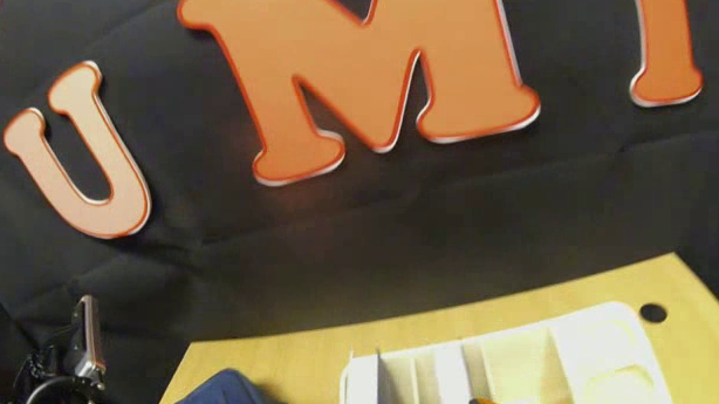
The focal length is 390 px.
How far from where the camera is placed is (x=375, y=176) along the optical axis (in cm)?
50.2

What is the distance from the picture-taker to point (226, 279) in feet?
1.96

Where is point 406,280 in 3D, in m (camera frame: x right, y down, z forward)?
(0.080, 0.148, 0.610)

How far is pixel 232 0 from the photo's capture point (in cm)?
36.4

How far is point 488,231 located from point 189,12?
54.5 cm

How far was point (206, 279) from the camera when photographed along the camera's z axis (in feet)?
1.94

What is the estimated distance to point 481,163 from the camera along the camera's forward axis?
1.606 ft

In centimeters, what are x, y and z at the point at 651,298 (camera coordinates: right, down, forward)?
(56.3, 18.5, 53.6)

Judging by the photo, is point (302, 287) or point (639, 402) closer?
point (639, 402)

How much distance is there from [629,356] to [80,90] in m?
0.81

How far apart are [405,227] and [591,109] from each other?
1.116 feet

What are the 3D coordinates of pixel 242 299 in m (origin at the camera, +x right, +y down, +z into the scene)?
(-0.208, 0.192, 0.623)

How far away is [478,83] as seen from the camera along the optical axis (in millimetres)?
424

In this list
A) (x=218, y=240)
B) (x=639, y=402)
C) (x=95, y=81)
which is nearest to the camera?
(x=639, y=402)

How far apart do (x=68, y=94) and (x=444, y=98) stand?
1.699 feet

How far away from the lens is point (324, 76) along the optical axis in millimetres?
421

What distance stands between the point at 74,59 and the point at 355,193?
477 millimetres

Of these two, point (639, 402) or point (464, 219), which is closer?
point (639, 402)

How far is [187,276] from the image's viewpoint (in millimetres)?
582

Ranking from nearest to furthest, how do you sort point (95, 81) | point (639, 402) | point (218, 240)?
point (639, 402) < point (95, 81) < point (218, 240)

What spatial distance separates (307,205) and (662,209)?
2.067ft

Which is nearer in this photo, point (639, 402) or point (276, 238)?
point (639, 402)

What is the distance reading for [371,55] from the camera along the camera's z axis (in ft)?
1.33
